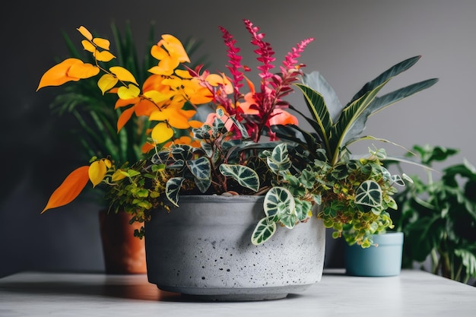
the green leaf @ (386, 76) camera range (m): 1.38
the surface at (83, 17) ↔ the gray concrete planter @ (229, 252) distance (m): 1.31
lens-to-gray concrete planter @ (229, 252) distance (m): 1.30
the blue ceramic pot @ (376, 256) distance from the green leaf @ (386, 76) (m): 0.59
Euclidean distance the surface at (223, 223) to the large green leaf @ (350, 123) (m): 0.26
the blue ceramic pot @ (376, 256) z-depth (m): 1.84
measured depth of the surface at (36, 55) (m): 2.39
